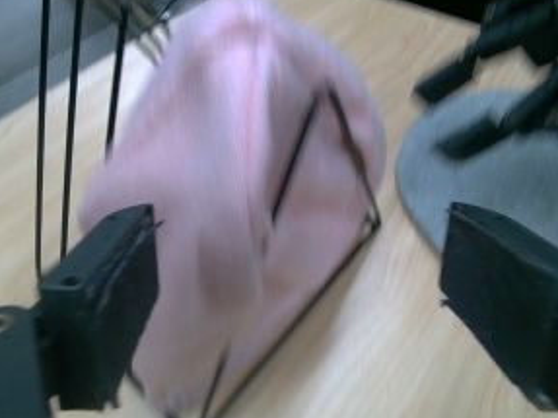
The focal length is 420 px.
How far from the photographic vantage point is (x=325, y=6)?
0.512 metres

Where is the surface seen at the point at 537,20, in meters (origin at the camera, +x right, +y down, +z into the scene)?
(0.143, -0.105, 0.241)

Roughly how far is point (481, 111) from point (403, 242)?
163 millimetres

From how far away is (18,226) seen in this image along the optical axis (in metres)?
0.313

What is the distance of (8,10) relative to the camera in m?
1.642

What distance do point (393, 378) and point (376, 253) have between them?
0.084 meters

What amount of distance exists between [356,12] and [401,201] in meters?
0.286

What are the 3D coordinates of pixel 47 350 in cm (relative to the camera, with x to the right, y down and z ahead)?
(-3.6, 2.2, 6.3)

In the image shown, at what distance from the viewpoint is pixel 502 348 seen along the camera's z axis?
83 millimetres

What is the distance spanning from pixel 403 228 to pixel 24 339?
28.6 centimetres

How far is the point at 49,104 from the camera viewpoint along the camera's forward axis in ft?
1.319

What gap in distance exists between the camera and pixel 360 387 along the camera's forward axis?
24.7 cm

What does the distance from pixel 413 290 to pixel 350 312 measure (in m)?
0.045

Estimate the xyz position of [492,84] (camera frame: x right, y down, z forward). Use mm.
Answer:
(206, -120, 417)

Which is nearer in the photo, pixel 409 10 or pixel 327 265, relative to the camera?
pixel 327 265

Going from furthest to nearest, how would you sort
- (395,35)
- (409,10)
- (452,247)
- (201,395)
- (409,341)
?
(409,10) > (395,35) > (409,341) > (201,395) > (452,247)

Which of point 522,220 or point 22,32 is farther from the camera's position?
point 22,32

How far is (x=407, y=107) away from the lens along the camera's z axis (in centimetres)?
39.7

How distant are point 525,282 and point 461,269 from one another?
2.1 cm

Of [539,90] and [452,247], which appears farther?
[539,90]

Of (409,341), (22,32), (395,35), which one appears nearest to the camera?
(409,341)

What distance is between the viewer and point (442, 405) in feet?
0.793

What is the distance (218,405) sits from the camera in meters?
0.239
